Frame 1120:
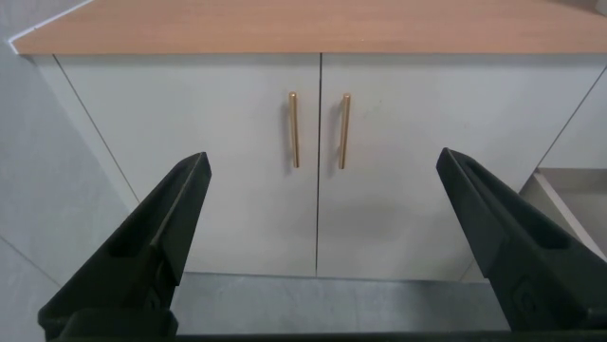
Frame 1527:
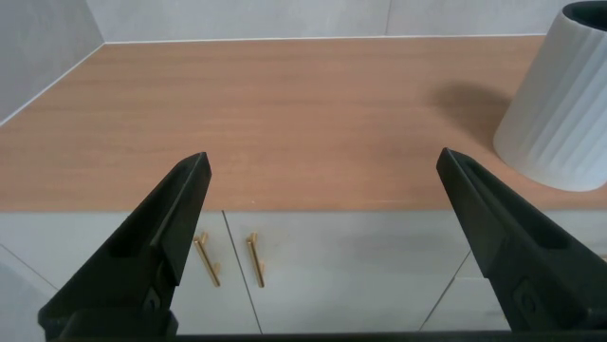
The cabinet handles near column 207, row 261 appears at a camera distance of 52.1 cm.
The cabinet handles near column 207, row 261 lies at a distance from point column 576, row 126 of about 55.2 cm.
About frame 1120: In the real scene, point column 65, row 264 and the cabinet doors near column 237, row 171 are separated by 35.4 cm, point to point.
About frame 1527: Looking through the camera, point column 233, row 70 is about 70.9 cm away.
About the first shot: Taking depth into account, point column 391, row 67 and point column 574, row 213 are 57.1 cm apart.
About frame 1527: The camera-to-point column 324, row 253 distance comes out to 52.8 cm.
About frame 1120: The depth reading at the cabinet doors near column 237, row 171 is 61.8 cm.
